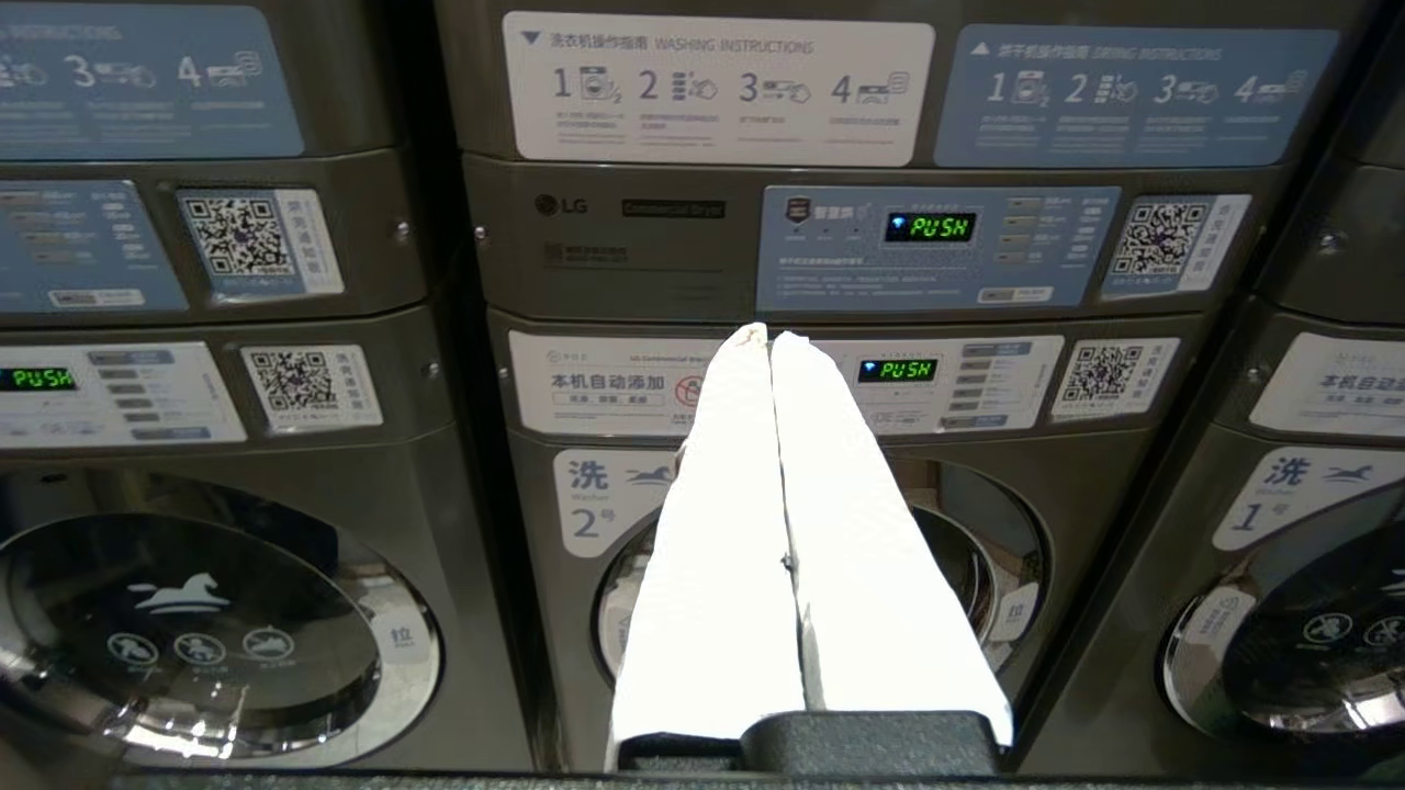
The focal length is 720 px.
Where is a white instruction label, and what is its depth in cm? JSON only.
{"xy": [641, 89], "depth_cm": 48.9}
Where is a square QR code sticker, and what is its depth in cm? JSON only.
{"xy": [314, 387], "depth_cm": 62.5}
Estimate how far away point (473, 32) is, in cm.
47.2
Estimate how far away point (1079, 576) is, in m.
0.869
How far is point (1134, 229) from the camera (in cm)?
57.8
